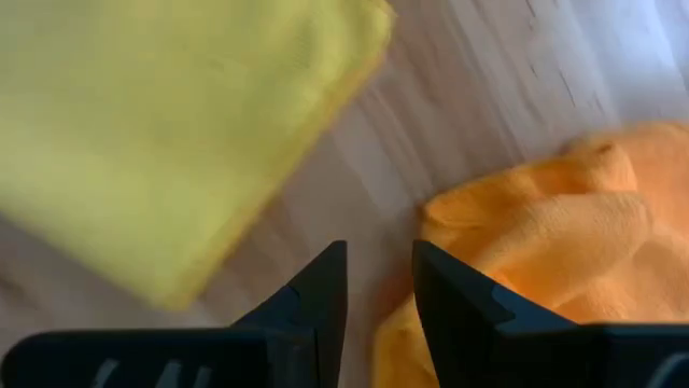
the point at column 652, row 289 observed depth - 178 millimetres
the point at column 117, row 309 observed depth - 142 millimetres
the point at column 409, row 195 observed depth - 162 millimetres
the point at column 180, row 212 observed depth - 143 millimetres
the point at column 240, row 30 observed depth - 142 millimetres
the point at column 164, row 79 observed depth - 138 millimetres
